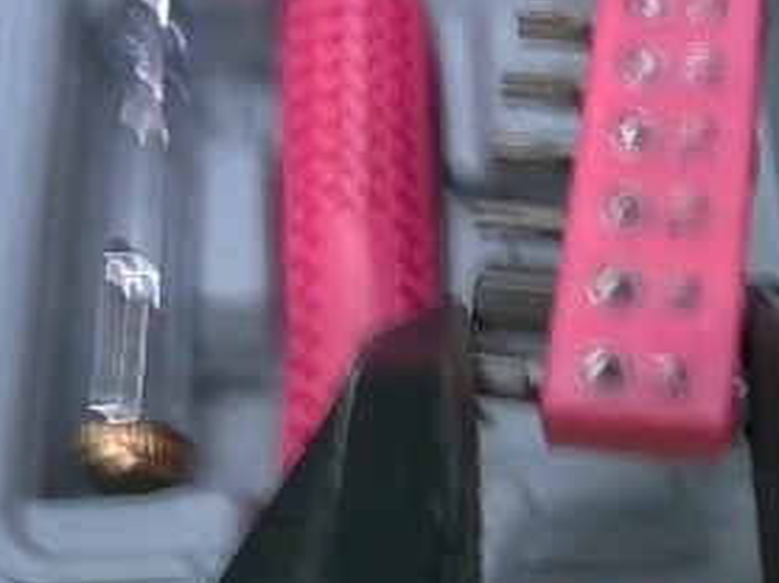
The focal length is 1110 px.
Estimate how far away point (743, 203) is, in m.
0.10
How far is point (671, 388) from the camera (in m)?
0.09
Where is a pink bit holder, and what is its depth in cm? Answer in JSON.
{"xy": [651, 203], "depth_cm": 9.7}
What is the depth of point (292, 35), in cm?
15.2
